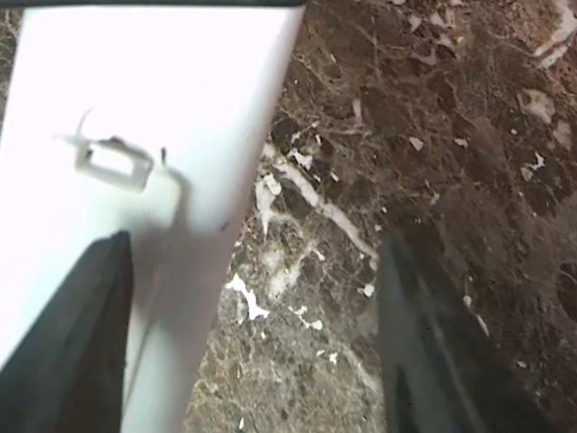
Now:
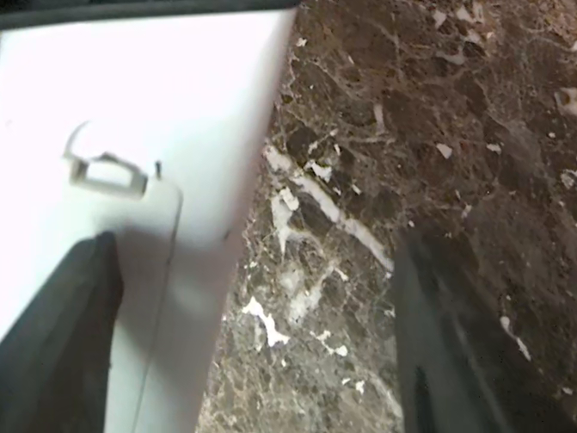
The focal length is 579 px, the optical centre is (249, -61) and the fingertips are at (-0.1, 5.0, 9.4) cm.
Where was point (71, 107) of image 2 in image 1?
[83, 91]
